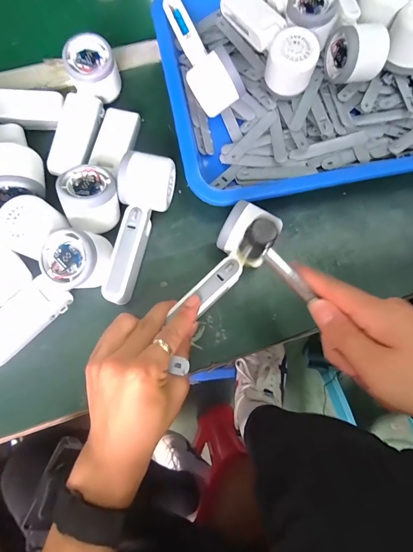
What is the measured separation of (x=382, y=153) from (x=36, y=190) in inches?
15.89

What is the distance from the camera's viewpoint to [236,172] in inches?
14.98

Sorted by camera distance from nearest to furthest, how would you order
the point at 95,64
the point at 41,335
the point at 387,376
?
the point at 387,376
the point at 41,335
the point at 95,64

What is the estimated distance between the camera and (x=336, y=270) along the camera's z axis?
0.357 m

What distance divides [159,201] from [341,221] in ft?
0.728

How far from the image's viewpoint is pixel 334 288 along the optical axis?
0.237m

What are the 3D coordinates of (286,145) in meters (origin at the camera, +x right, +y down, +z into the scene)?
(0.098, -0.161, 0.385)

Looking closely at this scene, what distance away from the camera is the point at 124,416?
0.802 feet

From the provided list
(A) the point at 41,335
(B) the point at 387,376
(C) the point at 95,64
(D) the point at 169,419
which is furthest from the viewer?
(C) the point at 95,64

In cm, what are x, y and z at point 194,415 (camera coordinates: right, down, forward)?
(-3.8, 45.4, 101.8)

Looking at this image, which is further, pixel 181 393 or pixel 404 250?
pixel 404 250

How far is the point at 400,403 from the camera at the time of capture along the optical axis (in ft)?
0.684

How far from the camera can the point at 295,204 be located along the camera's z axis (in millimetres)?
387

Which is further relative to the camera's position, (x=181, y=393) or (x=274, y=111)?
(x=274, y=111)

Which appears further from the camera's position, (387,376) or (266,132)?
(266,132)

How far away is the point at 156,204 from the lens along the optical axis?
1.139 feet

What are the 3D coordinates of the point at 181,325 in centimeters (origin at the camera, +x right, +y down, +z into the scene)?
(-2.2, 4.4, 27.7)

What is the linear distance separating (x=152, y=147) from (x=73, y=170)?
11.5 centimetres

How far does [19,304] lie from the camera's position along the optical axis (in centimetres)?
32.3

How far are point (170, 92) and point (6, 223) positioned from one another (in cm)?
24.0

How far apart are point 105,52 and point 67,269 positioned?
26.8cm

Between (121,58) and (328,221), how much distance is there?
36.3 cm

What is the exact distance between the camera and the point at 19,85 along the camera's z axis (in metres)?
0.414
